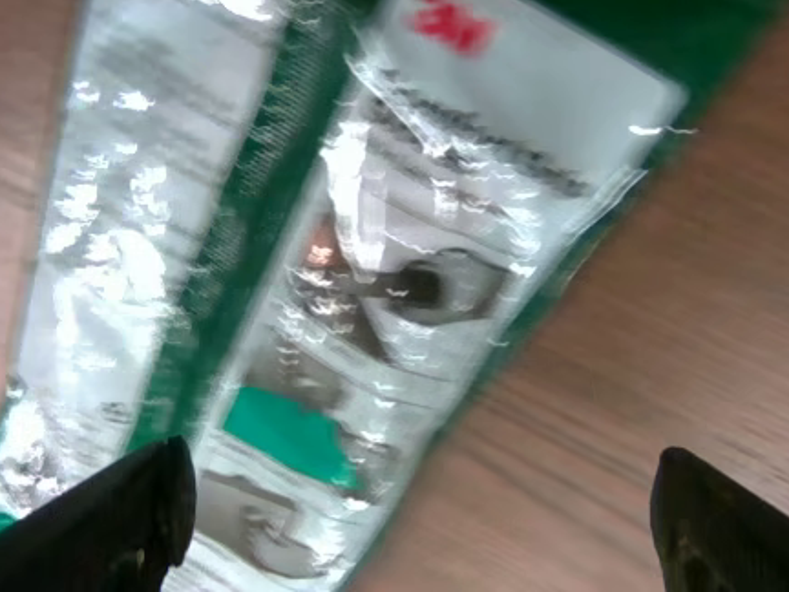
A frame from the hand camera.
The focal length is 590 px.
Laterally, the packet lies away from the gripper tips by 0.7cm to the left.
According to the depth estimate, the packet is 14.6cm from the camera.
